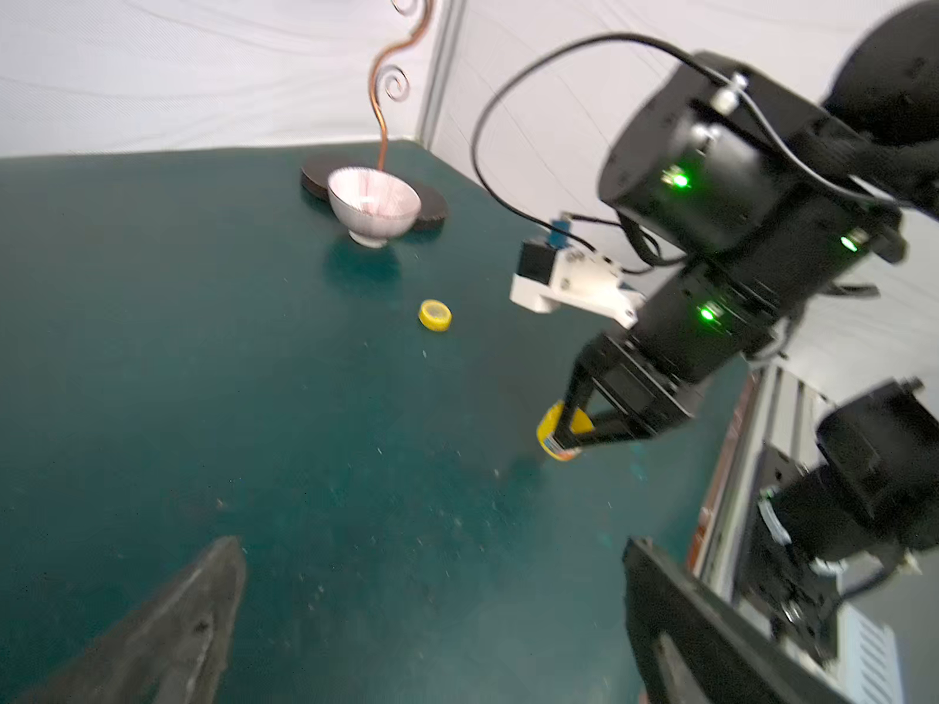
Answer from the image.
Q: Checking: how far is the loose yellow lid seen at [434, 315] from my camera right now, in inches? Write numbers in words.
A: sixteen inches
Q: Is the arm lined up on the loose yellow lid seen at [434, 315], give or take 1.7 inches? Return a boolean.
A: false
